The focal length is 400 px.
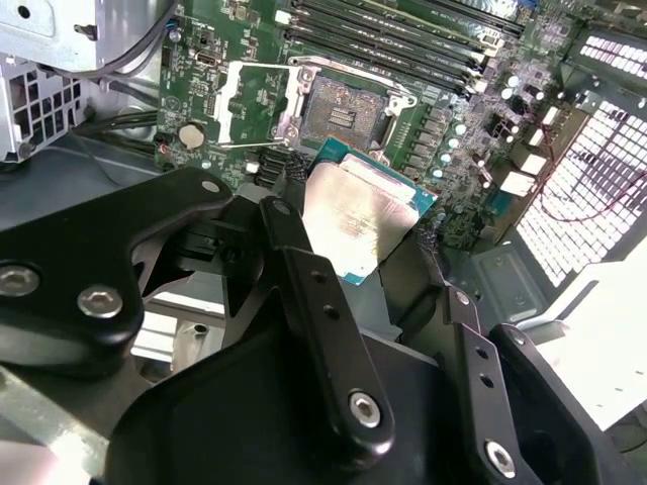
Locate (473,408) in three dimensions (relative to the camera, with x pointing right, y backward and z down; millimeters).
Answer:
(28, -74, 31)

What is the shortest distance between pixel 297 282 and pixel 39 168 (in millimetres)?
313

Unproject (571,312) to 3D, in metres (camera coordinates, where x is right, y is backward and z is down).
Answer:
(0.162, -0.257, 0.047)

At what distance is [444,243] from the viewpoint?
38.7 cm

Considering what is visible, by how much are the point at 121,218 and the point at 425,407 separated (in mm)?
70

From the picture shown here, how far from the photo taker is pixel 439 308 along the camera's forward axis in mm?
114

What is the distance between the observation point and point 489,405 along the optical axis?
0.077m

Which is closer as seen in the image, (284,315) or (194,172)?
(284,315)

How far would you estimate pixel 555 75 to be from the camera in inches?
11.68

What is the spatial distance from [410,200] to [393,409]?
3.51 inches

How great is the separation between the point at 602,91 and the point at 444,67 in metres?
0.107

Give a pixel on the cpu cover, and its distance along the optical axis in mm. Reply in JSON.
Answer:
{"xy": [248, 102], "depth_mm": 315}

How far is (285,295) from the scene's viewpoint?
83 millimetres

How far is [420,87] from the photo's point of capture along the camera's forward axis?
0.304 meters

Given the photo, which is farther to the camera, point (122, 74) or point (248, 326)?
point (122, 74)

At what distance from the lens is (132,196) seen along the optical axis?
0.088 m

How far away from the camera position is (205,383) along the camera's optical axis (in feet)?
0.205
